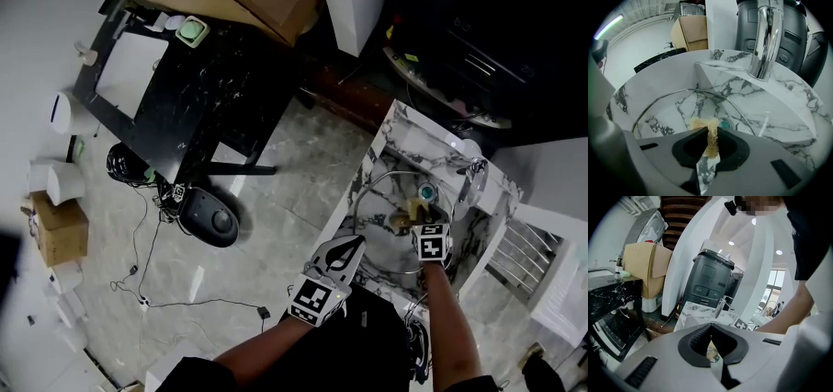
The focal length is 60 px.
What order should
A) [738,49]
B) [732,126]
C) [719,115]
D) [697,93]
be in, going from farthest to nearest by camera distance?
[738,49], [697,93], [719,115], [732,126]

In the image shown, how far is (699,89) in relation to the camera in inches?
10.39

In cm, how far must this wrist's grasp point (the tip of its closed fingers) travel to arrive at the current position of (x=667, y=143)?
7.4

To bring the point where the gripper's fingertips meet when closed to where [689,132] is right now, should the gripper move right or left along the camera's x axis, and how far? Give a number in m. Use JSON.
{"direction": "left", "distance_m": 0.027}

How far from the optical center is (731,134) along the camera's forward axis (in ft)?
0.239

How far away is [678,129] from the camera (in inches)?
5.89

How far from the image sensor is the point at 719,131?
8.9 centimetres

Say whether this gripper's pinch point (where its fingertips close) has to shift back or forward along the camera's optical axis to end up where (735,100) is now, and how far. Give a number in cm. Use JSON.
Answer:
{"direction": "forward", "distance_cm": 2.3}

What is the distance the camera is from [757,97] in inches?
3.33

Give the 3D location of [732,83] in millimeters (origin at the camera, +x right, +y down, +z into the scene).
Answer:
(44, -31, 112)

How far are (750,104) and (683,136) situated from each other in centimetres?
12.7

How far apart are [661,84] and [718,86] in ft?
0.595

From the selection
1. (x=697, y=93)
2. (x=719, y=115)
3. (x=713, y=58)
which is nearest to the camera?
(x=719, y=115)

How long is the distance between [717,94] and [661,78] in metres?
0.183

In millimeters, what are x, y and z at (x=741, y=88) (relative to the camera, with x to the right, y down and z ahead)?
(58, -18, 102)

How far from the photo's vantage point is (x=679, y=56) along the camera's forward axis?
14.2 cm

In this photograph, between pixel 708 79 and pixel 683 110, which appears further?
pixel 683 110

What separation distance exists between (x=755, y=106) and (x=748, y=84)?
0.044m

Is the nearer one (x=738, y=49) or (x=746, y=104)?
(x=746, y=104)

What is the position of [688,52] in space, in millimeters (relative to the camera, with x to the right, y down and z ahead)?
(-74, -149, 153)

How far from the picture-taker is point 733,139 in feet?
0.200

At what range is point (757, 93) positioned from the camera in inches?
3.19

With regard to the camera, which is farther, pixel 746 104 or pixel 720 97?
pixel 720 97

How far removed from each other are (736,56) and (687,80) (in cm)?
18.9

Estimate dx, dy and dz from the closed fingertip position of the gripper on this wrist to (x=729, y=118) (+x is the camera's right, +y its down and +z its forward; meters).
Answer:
(0.064, 0.010, 0.067)

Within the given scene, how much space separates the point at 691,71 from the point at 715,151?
0.250 meters

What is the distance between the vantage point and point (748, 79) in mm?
88
